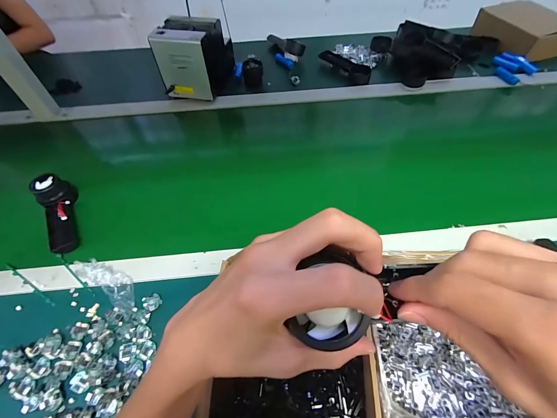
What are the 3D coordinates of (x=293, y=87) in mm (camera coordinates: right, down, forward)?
(41, -339, 778)

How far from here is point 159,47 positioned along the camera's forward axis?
0.627 m

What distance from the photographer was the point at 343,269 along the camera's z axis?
11.5 centimetres

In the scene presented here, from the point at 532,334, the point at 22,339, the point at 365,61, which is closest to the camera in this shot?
the point at 532,334

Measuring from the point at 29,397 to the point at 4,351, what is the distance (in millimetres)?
80

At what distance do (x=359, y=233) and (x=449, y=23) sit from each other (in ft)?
9.159

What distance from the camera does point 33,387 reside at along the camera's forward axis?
35.9 cm

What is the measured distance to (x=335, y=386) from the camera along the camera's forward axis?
0.332 meters

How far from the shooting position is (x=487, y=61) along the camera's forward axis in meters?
0.829

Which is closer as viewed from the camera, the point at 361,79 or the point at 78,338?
the point at 78,338

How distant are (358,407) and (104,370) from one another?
0.320 meters

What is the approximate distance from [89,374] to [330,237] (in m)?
0.403

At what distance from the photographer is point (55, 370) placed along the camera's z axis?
37.0cm

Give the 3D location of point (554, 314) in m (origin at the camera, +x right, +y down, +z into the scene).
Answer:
(0.098, 0.037, 0.098)

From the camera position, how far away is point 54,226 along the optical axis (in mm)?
491

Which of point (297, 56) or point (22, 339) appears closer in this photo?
point (22, 339)

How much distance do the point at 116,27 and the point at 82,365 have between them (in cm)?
218.7

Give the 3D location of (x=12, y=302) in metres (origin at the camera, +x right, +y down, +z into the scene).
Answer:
(-0.409, 0.143, 0.427)

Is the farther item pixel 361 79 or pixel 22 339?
pixel 361 79

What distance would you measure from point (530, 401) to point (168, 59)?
77.4 centimetres

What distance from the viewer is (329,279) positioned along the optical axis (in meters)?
0.113

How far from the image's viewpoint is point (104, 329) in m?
0.396

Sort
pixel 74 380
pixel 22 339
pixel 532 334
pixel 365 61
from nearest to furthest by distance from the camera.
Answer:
pixel 532 334 → pixel 74 380 → pixel 22 339 → pixel 365 61
